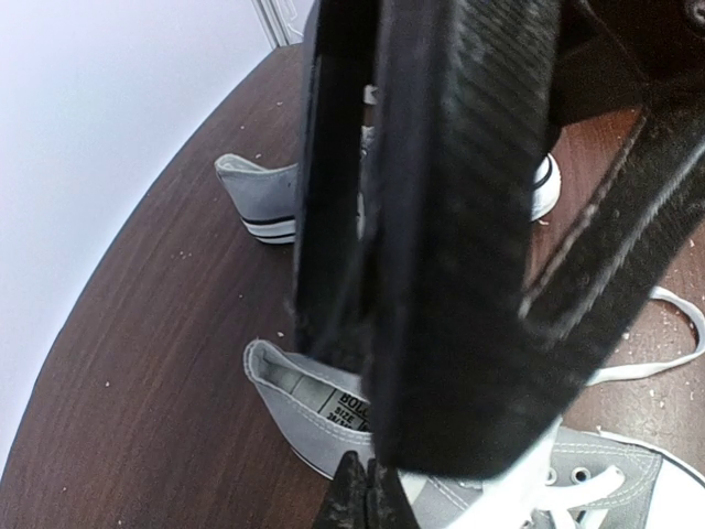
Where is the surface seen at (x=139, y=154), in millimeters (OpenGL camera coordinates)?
(-304, 164, -425)

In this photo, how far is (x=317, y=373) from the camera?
0.540 ft

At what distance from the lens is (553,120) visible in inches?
3.09

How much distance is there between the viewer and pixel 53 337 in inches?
12.86

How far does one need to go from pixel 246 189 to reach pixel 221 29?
45.4 cm

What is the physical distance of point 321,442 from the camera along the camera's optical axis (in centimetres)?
15.5

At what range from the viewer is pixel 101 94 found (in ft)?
1.158

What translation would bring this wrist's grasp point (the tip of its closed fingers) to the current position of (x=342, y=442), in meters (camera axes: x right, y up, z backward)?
(-0.010, -0.019, -0.056)

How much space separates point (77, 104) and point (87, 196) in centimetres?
11.8

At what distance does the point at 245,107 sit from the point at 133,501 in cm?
48.6

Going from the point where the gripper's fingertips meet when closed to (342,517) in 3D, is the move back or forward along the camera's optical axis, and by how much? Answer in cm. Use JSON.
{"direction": "back", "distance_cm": 3.0}

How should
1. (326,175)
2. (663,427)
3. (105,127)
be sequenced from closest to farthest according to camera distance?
(326,175) < (663,427) < (105,127)

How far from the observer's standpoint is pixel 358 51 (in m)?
0.066

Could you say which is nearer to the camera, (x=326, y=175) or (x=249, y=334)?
(x=326, y=175)

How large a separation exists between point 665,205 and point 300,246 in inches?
2.13

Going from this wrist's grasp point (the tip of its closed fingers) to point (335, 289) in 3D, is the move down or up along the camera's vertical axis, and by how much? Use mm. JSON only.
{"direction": "up", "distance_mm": 51}

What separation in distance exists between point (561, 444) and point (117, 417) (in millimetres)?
315

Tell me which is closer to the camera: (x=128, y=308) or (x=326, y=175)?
(x=326, y=175)

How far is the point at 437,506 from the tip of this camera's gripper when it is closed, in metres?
0.064

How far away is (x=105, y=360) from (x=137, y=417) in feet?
0.262

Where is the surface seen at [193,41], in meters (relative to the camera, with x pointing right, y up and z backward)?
(-0.265, 0.367, -0.461)

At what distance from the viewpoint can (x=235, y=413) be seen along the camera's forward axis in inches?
9.00

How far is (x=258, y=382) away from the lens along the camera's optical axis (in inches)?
6.15

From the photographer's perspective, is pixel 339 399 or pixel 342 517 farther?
pixel 339 399

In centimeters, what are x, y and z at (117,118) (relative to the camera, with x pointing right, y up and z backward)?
(-32.1, 20.5, -38.3)

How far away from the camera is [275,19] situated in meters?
0.594

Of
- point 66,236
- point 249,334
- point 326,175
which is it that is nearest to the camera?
point 326,175
